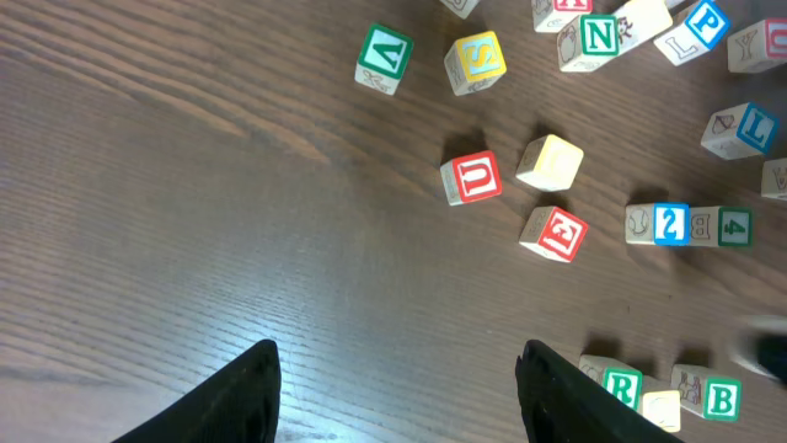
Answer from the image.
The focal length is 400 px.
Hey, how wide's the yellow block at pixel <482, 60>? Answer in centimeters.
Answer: 2.9 centimeters.
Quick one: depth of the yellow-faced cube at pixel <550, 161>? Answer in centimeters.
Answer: 27.4 centimeters.
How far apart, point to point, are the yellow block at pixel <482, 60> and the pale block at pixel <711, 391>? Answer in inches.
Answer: 11.5 inches.
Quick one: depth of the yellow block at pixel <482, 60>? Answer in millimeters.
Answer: 268 millimeters.
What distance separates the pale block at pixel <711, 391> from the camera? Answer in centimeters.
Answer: 29.0 centimeters.
